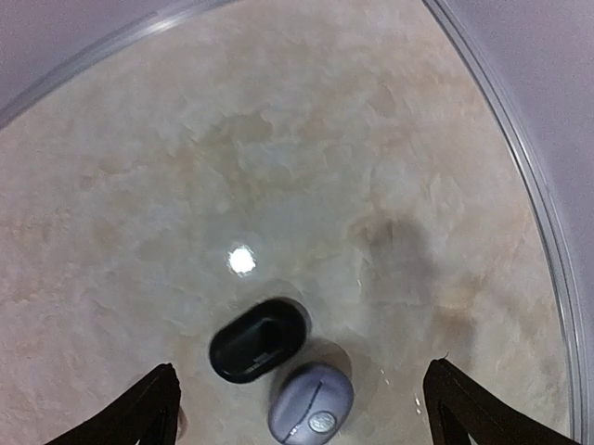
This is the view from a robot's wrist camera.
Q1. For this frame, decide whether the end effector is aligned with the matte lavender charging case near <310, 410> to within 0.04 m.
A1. no

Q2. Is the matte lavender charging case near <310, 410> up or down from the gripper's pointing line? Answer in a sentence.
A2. In gripper coordinates, pointing straight at the matte lavender charging case near <310, 410> requires the gripper to move down.

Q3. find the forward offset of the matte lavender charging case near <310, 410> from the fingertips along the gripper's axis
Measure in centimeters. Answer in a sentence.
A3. In the pointing direction, the distance still to close between the jaws and the matte lavender charging case near <310, 410> is 4.3 cm.

